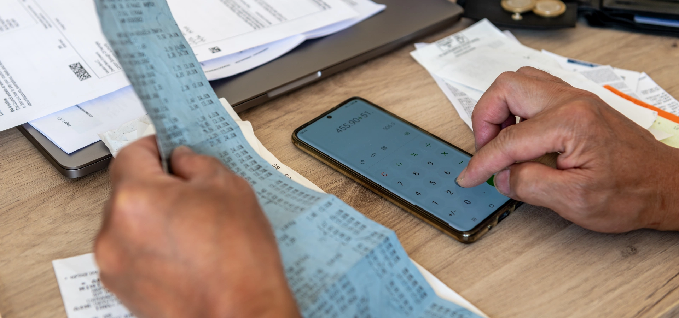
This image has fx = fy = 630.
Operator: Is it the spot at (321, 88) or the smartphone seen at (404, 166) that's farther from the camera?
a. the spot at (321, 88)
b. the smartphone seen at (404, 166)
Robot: a. the spot at (321, 88)
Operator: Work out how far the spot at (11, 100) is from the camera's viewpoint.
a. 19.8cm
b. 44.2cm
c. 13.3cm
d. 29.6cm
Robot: b. 44.2cm
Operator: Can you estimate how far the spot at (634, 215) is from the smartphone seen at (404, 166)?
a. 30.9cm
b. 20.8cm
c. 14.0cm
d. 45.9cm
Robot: c. 14.0cm
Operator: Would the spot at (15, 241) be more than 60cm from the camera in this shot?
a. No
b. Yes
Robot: a. No
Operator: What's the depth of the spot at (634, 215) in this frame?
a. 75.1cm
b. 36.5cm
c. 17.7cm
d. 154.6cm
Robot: b. 36.5cm
